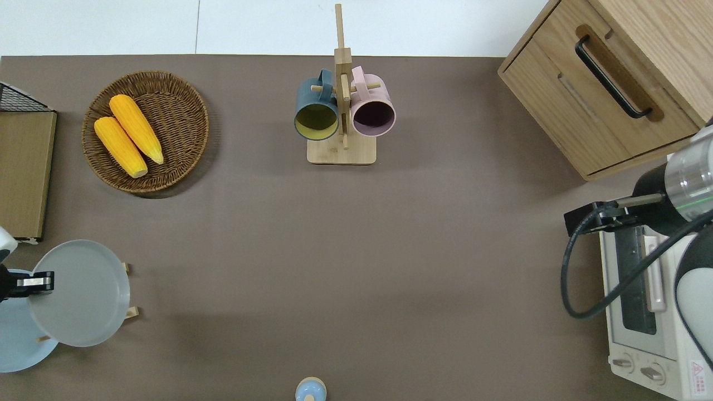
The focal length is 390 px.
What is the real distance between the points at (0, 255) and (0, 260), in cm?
1.0
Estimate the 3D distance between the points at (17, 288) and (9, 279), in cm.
1.8
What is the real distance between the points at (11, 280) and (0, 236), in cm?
9.8
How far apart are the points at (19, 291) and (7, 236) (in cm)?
12.0
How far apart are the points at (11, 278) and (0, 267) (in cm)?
2.1
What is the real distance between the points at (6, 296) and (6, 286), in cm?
3.5
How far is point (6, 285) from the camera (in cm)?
50.2
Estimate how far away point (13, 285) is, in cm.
51.4
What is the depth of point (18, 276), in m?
0.52
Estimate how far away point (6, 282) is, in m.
0.50
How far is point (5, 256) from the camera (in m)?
0.46
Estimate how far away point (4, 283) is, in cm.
49.8
